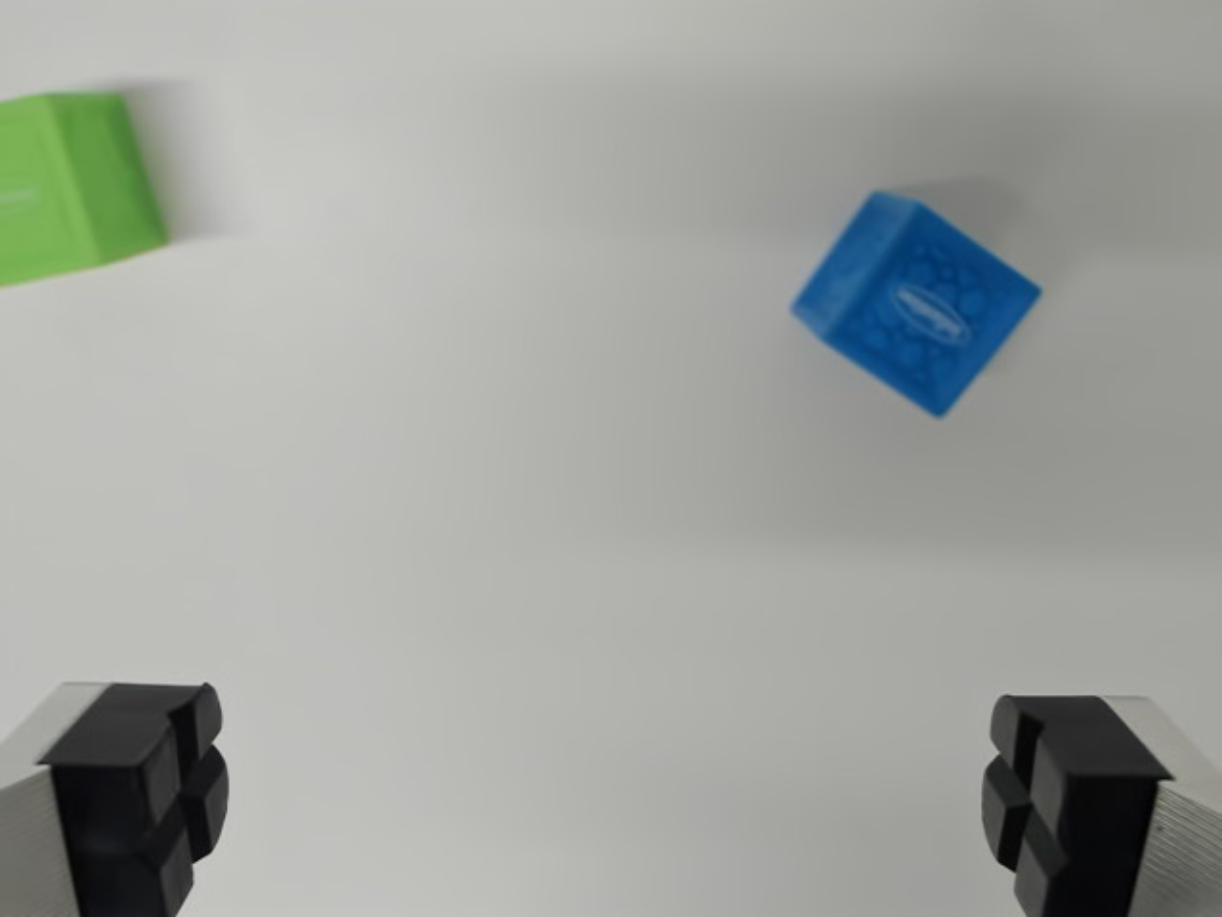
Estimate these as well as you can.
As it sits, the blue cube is 51 mm tall.
